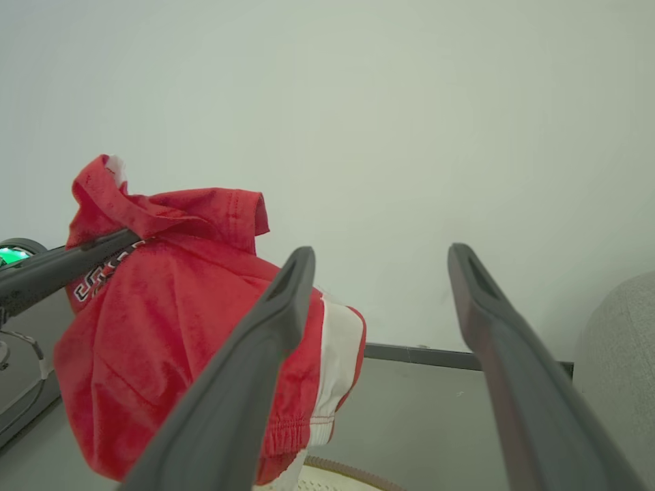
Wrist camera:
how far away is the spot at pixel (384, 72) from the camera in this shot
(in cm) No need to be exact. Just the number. 43
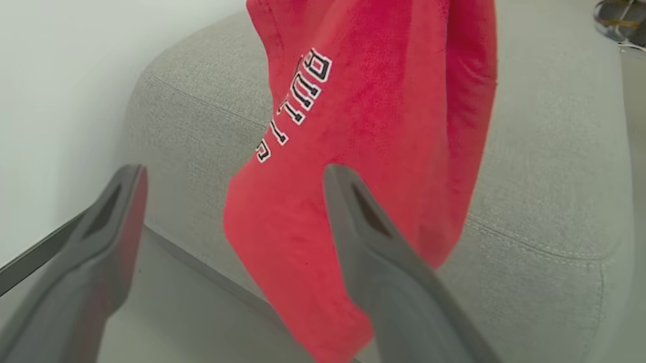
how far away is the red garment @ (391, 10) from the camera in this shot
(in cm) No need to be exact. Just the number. 18
